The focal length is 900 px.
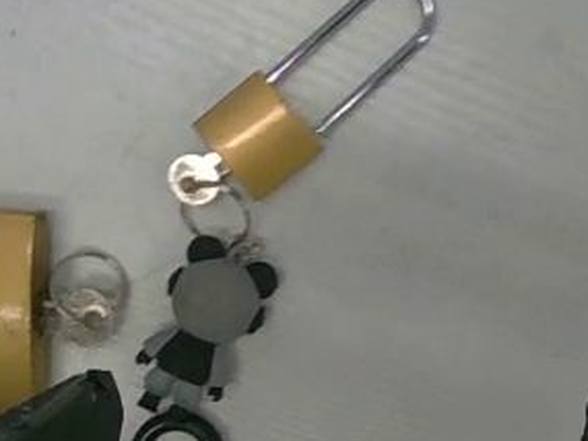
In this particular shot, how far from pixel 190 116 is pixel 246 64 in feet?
0.076

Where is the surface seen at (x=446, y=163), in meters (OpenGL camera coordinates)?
(0.048, 0.017, -0.279)

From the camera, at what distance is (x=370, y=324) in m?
0.285

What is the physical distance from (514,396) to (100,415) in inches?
6.98

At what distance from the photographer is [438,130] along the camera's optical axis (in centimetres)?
27.8

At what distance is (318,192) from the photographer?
0.282m

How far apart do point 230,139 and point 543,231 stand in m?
0.102

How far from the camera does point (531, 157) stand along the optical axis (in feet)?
0.909

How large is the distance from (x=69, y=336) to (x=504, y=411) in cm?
14.2

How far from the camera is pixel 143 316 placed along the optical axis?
11.39 inches

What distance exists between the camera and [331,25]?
0.275 metres

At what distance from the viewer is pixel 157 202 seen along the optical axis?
286mm

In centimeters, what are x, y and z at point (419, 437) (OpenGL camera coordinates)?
(4.2, -7.2, -28.8)

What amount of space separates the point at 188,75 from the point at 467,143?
8.8 cm

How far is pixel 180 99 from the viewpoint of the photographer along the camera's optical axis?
282 millimetres

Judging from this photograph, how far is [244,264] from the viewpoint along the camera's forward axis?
0.279 metres

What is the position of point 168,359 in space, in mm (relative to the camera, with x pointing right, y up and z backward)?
(-38, -43, -277)
